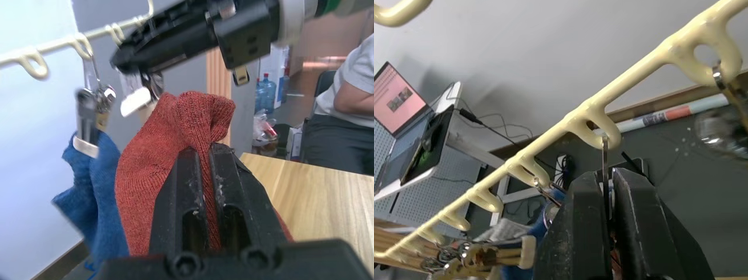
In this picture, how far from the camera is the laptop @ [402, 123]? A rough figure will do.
1.34 m
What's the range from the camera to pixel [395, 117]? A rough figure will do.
1.34 m
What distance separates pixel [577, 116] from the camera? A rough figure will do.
0.11 m
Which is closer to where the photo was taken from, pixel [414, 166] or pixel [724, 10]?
pixel [724, 10]
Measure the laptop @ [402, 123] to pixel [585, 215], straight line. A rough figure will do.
1.44 m
